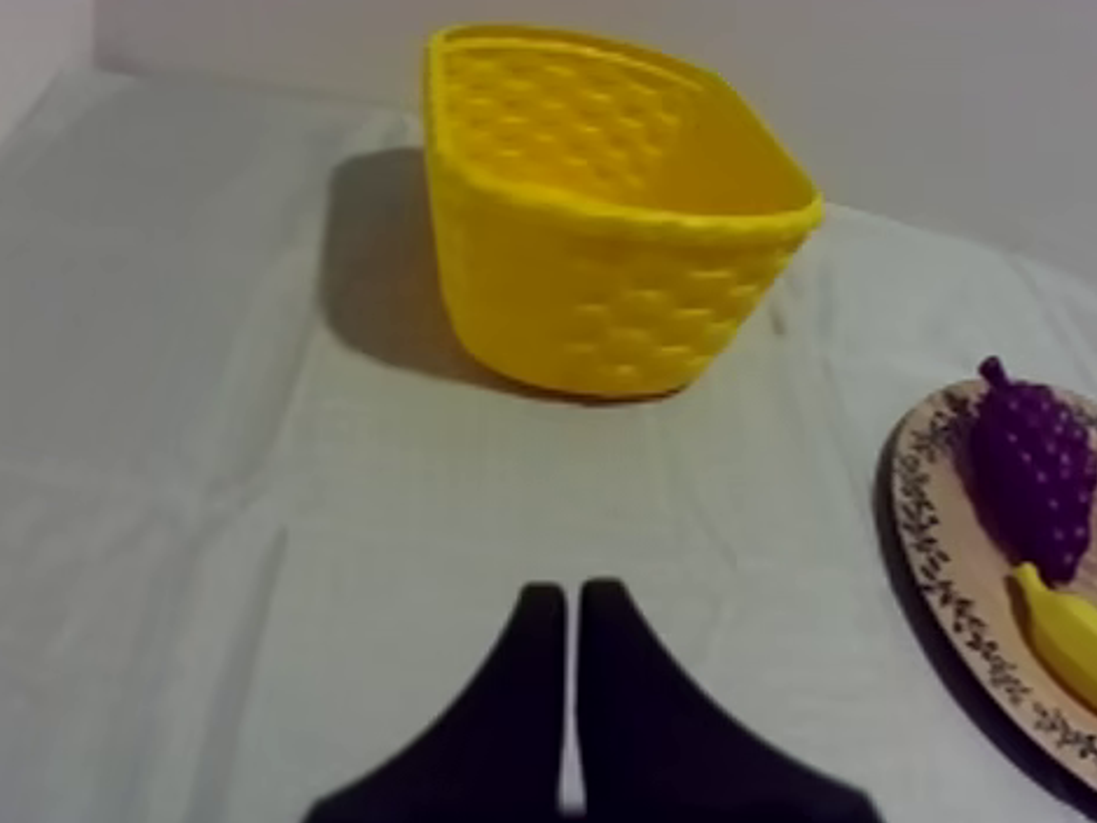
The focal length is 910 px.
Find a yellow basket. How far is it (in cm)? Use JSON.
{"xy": [639, 277], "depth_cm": 38.5}
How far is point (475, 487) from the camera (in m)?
0.390
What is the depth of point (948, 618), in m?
0.373
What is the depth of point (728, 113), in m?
0.516
